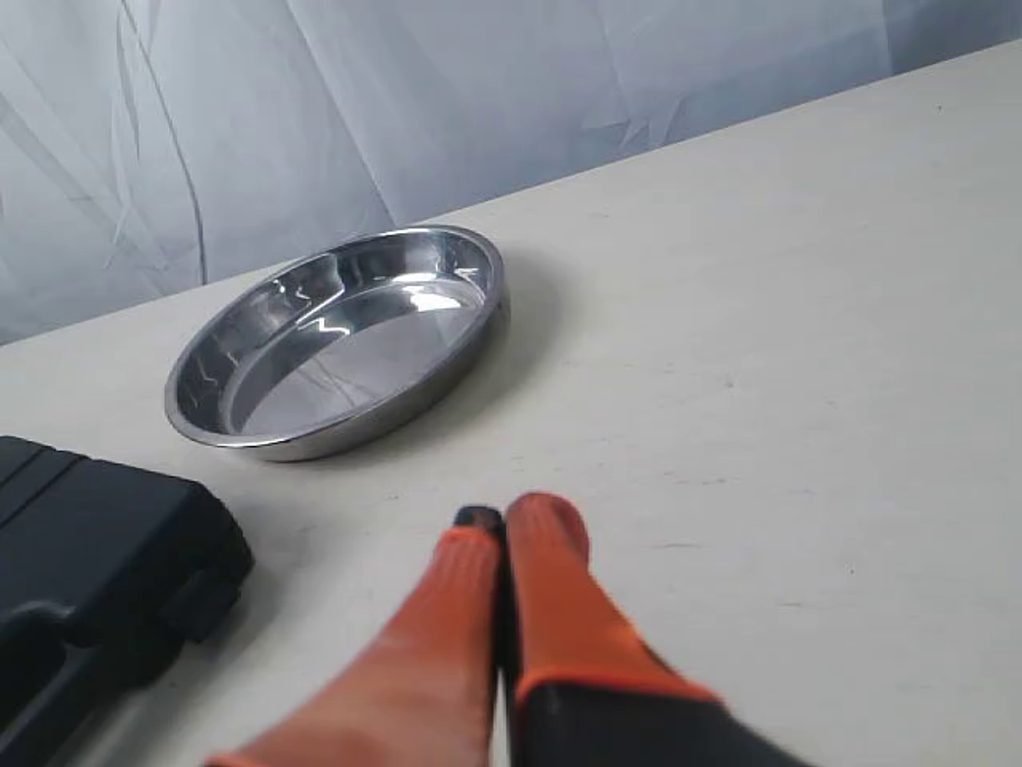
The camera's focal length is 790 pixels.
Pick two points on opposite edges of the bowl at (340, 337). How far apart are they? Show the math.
Real size ~ 21.7 cm
Edge pixels: (171, 423), (504, 275)
Apparent size = sqrt((504 - 171)**2 + (423 - 275)**2) = 364 px
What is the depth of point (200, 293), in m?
0.714
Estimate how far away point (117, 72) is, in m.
0.708
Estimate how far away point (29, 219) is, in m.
0.788
